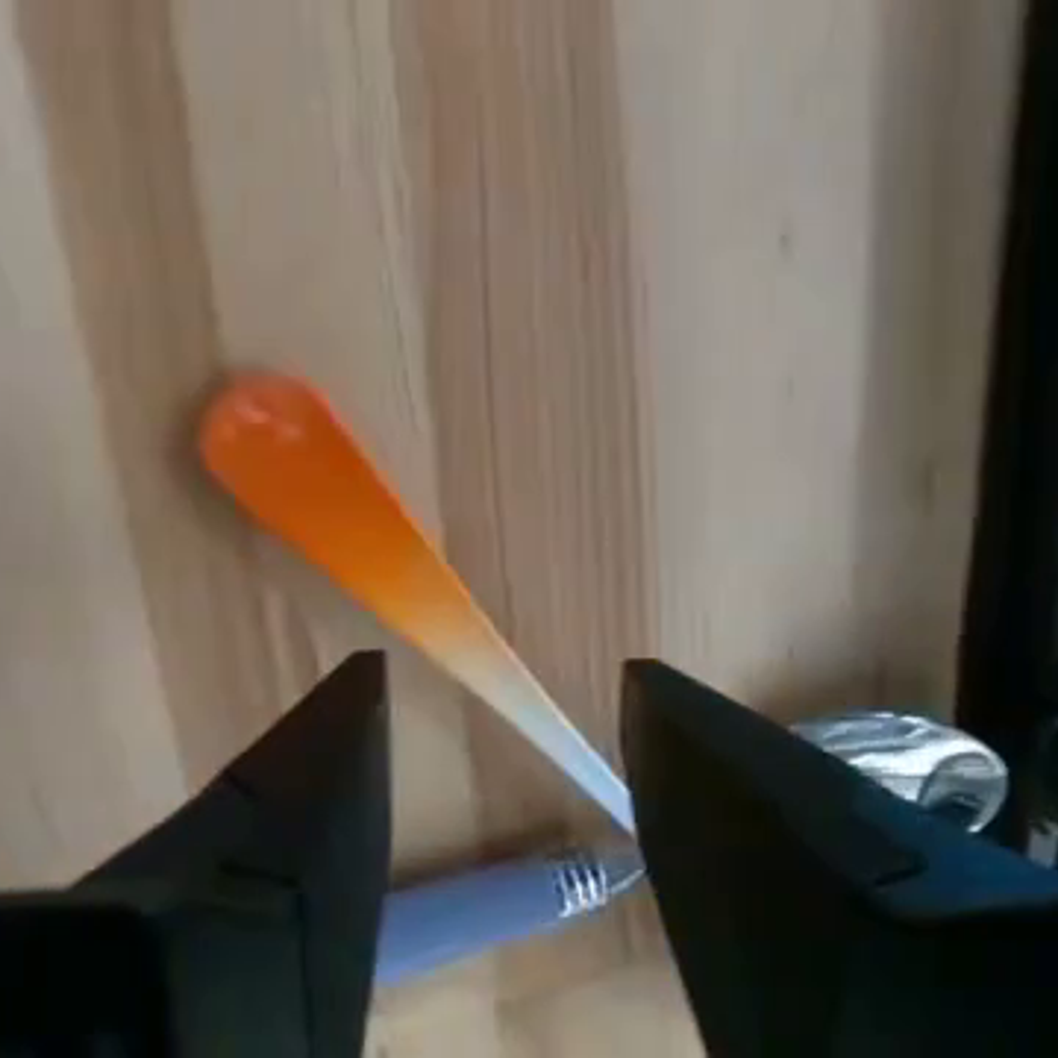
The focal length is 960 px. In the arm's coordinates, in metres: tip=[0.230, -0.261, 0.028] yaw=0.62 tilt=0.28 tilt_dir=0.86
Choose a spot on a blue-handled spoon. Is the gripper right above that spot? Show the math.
Blue-handled spoon: at (468, 903)
Where the gripper would land: (450, 591)
Offset right in the picture ≈ 0.004 m
Offset up in the picture ≈ -0.055 m
Picture right, in the arm's axes = (cos(yaw), sin(yaw)) = (cos(0.62), sin(0.62)) = (0.814, 0.581)
Picture up, in the arm's axes = (-sin(yaw), cos(yaw)) = (-0.581, 0.814)
Move = offset right · picture right + offset up · picture up = 0.004 · (0.814, 0.581) + (-0.055) · (-0.581, 0.814) = (0.035, -0.042) m
Target = tip + move = (0.230, -0.261) + (0.035, -0.042) = (0.265, -0.303) m
Length of the move = √(0.035² + (-0.042)²) = 0.055 m
Lined up (within 0.02 m)? 0.055 ≥ 0.02, so no
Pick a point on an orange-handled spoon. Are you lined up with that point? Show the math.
Orange-handled spoon: at (362, 574)
Where the gripper would land: (450, 591)
Offset right in the picture ≈ -0.013 m
Offset up in the picture ≈ 0.004 m
Picture right, in the arm's axes = (cos(yaw), sin(yaw)) = (cos(0.62), sin(0.62)) = (0.814, 0.581)
Picture up, in the arm's axes = (-sin(yaw), cos(yaw)) = (-0.581, 0.814)
Move = offset right · picture right + offset up · picture up = -0.013 · (0.814, 0.581) + 0.004 · (-0.581, 0.814) = (-0.013, -0.004) m
Target = tip + move = (0.230, -0.261) + (-0.013, -0.004) = (0.217, -0.265) m
Length of the move = √((-0.013)² + (-0.004)²) = 0.014 m
Lined up (within 0.02 m)? 0.014 < 0.02, so yes
